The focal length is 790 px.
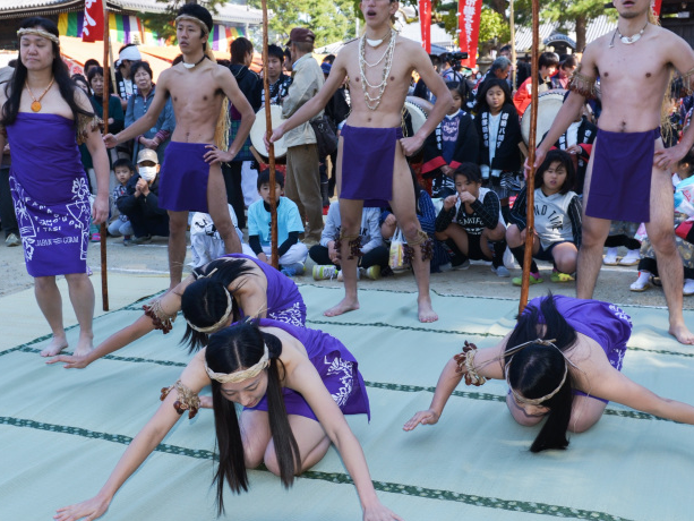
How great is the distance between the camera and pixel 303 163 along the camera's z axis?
629 cm

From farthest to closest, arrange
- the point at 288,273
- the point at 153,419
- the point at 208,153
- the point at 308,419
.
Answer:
the point at 288,273 > the point at 208,153 > the point at 308,419 > the point at 153,419

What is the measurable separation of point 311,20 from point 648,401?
3691 centimetres

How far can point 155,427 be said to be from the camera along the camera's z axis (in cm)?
207

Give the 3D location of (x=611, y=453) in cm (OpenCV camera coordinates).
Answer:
(84, 62, 252)

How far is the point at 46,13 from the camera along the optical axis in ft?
61.0

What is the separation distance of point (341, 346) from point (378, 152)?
1469mm

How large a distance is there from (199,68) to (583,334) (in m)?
2.55

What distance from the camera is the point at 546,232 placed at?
489 cm

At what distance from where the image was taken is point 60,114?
3531 mm

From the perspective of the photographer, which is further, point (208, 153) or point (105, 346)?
point (208, 153)

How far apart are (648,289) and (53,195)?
3.34 m

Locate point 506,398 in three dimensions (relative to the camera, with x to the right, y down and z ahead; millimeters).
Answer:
(587, 506, 2908)

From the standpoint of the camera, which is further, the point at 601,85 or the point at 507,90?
the point at 507,90

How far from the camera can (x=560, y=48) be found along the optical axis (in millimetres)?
9683

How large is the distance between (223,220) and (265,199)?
134 centimetres

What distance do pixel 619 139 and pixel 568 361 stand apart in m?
1.56

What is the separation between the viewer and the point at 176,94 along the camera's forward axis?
4.12m

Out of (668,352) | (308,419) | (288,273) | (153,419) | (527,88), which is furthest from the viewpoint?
(527,88)

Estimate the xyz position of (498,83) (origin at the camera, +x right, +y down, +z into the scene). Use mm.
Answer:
(1095, -1279, 5668)

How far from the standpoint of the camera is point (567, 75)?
24.2ft

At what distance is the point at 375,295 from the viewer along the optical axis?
463 cm

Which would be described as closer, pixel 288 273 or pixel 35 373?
pixel 35 373
